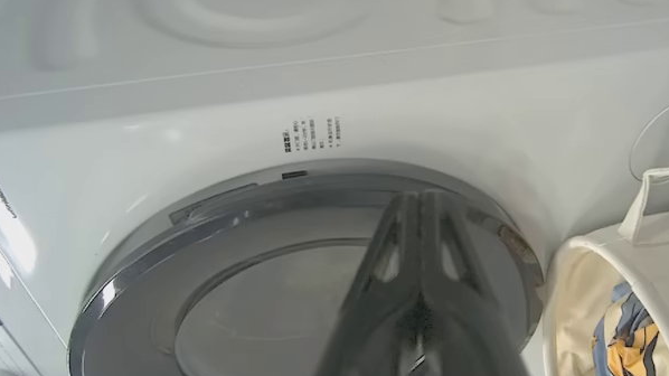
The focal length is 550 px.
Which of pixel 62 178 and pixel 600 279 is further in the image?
pixel 600 279

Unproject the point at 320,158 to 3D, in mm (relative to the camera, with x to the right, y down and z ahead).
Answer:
(-12, -26, 483)

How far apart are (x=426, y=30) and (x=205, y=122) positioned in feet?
0.657

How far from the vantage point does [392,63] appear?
17.62 inches

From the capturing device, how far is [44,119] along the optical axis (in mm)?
424

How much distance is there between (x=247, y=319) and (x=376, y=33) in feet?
1.106

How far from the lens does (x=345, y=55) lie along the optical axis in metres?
0.451

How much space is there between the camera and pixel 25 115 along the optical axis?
1.391ft

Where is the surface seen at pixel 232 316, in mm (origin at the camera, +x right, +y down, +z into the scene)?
(-104, 131, 615)

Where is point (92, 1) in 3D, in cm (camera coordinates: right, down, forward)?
(-22.3, -17.3, 53.1)

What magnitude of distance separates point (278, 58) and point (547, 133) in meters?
0.256

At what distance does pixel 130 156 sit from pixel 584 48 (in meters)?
0.385

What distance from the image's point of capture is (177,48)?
0.466m

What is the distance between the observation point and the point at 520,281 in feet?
1.918

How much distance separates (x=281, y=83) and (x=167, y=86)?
0.084 metres

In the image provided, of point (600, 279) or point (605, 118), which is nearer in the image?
point (605, 118)

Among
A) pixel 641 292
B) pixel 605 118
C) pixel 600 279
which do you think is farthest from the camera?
pixel 600 279

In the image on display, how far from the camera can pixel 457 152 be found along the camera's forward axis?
49.9cm

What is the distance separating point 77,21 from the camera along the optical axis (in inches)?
19.77

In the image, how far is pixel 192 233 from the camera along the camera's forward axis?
1.553 ft

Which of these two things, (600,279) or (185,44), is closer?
(185,44)

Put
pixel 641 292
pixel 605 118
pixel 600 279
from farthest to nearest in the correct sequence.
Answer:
pixel 600 279
pixel 605 118
pixel 641 292

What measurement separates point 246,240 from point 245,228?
2.1 cm
